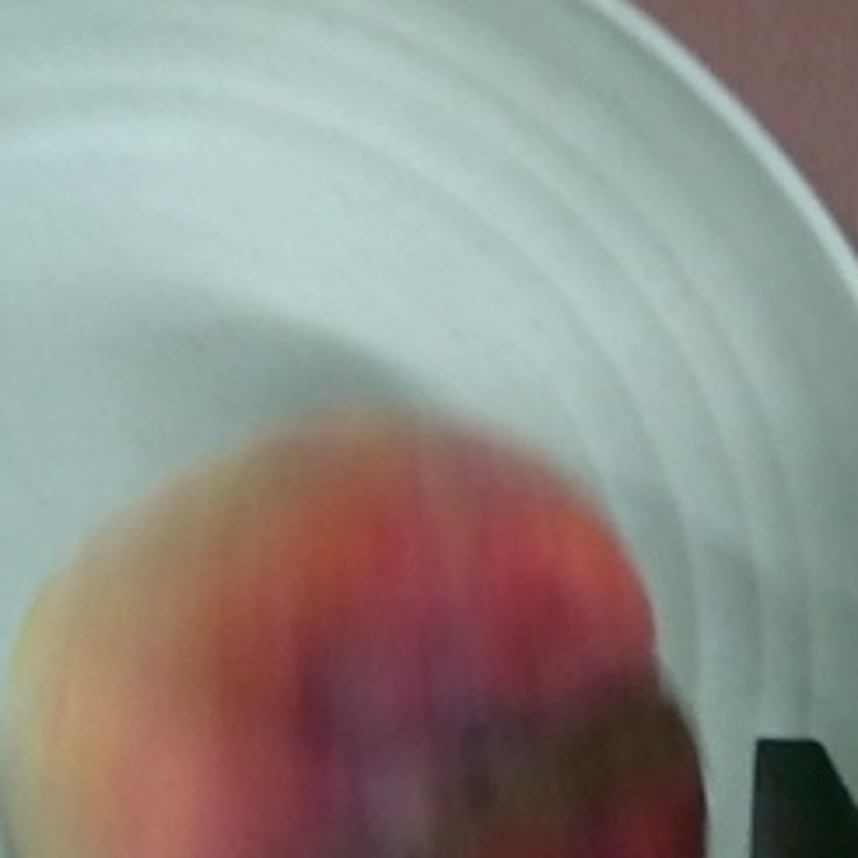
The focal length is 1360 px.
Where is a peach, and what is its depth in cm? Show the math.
Position in the image: (351, 786)
Opposite edges: (1, 761), (695, 761)
Size in the image = 695 - 1 = 694 px
True size ≈ 7.7 cm
Depth = focal length * true size / size in the image = 1360 * 7.7 / 694 = 15.1 cm
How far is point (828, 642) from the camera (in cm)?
18.6
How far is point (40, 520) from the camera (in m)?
0.189
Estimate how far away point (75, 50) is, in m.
0.180
